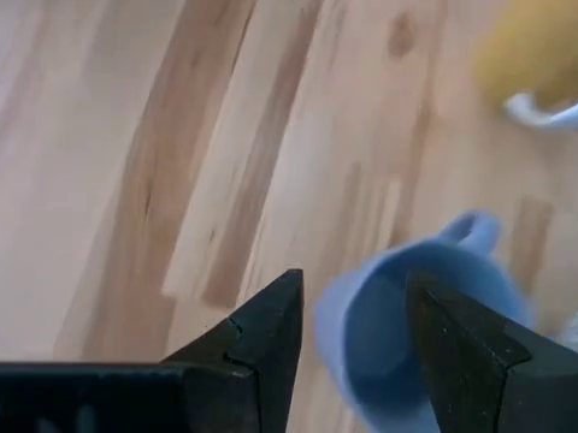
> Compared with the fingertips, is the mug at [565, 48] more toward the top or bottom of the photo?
top
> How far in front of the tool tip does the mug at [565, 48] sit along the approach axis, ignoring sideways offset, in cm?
14.8
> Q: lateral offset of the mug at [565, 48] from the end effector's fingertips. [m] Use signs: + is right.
+0.128
